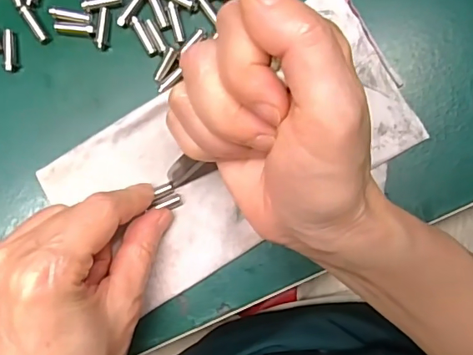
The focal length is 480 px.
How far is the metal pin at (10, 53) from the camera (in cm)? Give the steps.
Endpoints: (9, 29), (11, 72)
Real size ≈ 2.2 cm
Apparent size = √((11 - 9)² + (72 - 29)²) = 43 px
Depth = focal length · real size / apparent size = 480 · 2.2 / 43 = 24.6 cm
